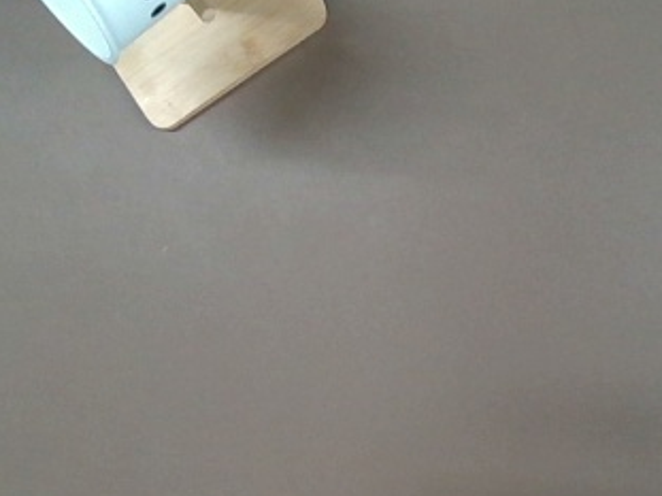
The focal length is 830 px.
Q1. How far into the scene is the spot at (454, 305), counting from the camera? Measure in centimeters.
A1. 64.4

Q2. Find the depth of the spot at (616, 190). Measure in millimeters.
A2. 632

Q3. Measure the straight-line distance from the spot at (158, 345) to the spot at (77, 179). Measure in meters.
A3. 0.145

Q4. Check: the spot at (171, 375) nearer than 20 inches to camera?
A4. No.

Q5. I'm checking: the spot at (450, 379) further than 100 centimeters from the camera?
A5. No.

